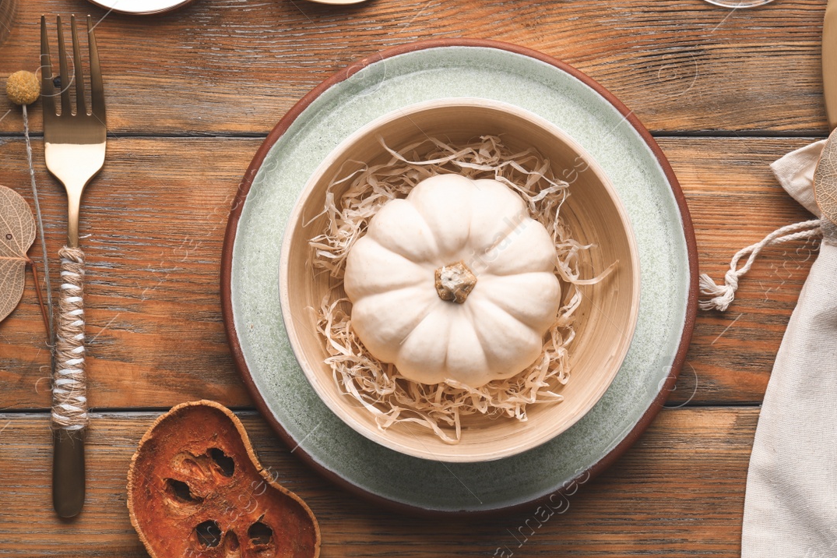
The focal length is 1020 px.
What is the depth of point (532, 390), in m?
0.400
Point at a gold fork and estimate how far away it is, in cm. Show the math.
Pixel: (73, 172)
Opposite edges: (70, 517), (73, 19)
Size in the image = √((73 − 70)² + (517 − 19)²) = 498 px
Real size ≈ 21.1 cm
Depth = focal length × real size ÷ size in the image = 1020 × 21.1 ÷ 498 = 43.2 cm
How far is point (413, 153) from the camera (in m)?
0.408
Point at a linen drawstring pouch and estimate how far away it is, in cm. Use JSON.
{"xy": [817, 408], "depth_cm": 44.0}
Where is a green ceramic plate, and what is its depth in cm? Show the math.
Pixel: (375, 103)
Opposite edges: (233, 346), (681, 199)
Size in the image = √((681 − 233)² + (346 − 199)²) = 472 px
Real size ≈ 19.3 cm
Depth = focal length × real size ÷ size in the image = 1020 × 19.3 ÷ 472 = 41.7 cm
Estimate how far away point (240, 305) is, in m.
0.414
